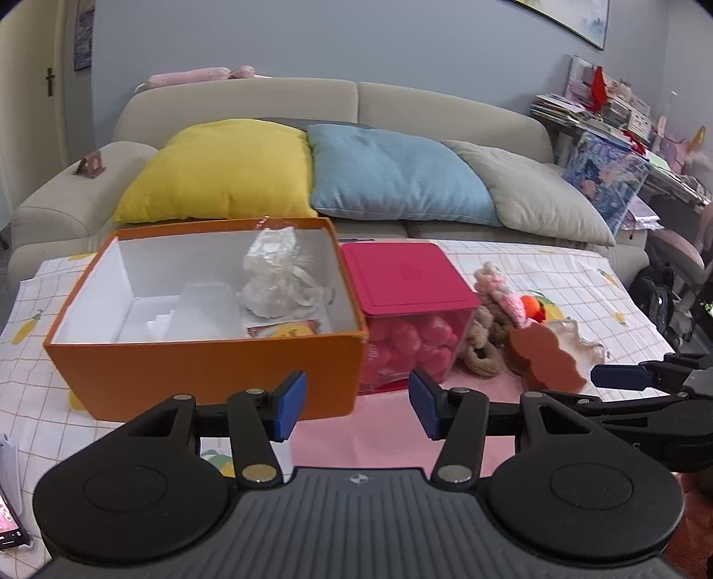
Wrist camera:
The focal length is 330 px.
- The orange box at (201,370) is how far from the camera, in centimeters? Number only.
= 24.0
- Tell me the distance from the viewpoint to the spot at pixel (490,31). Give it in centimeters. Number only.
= 109.8
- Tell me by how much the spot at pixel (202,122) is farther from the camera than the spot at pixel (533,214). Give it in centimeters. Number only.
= 33.4
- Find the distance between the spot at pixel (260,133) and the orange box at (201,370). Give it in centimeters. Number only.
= 65.7
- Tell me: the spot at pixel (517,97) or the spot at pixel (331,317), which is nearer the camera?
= spot at pixel (331,317)
